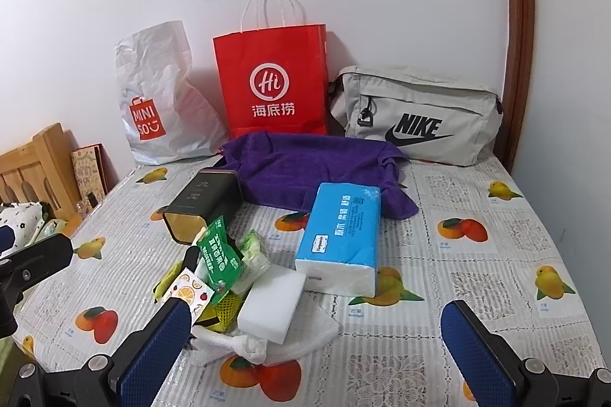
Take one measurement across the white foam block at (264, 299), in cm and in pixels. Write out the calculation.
Actual size ≈ 5.1 cm
Edges: (248, 293), (294, 310)
Size in the image = √((294 − 248)² + (310 − 293)²) = 49 px
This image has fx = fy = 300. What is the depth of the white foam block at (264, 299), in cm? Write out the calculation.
Depth = focal length × actual size ÷ size in the image = 300 × 5.1 ÷ 49 = 31.2 cm
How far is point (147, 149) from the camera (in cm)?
60.8
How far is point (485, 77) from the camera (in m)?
0.62
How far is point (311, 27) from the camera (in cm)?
50.3
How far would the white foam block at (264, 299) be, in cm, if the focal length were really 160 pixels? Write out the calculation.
Depth = focal length × actual size ÷ size in the image = 160 × 5.1 ÷ 49 = 16.7 cm
